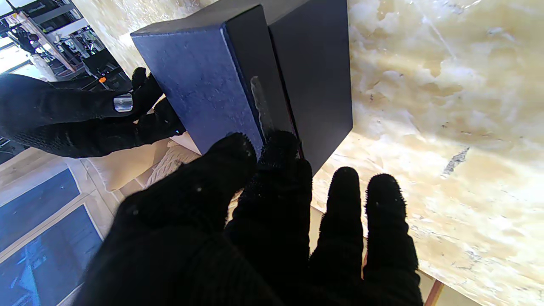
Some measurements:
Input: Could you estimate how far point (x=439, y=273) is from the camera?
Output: 30.1 cm from the camera.
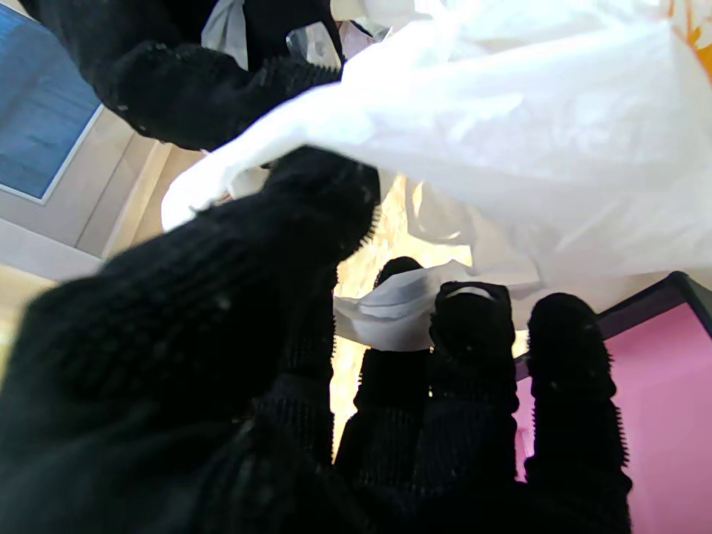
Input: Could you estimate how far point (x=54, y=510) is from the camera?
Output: 4.3 cm from the camera.
